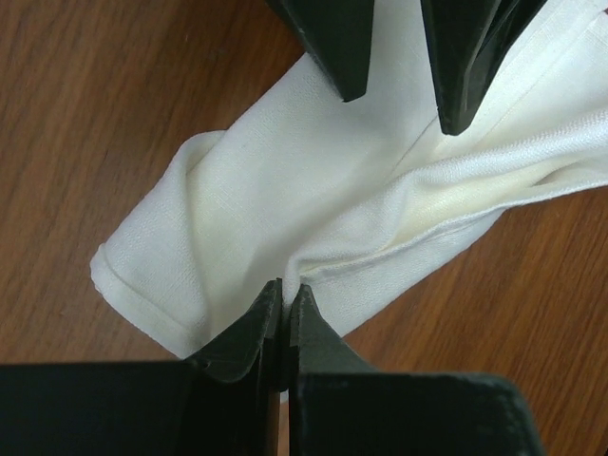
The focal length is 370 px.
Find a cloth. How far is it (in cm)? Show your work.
Location: (349, 199)
Edges: (302, 58), (426, 275)
Span in pixels = sqrt((426 - 302)^2 + (275 - 58)^2) = 250 px
True span ≈ 11.1 cm
Depth = focal length * true span / span in pixels = 370 * 11.1 / 250 = 16.4 cm
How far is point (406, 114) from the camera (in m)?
0.166
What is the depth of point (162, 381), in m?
0.033
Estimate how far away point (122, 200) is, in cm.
16.0
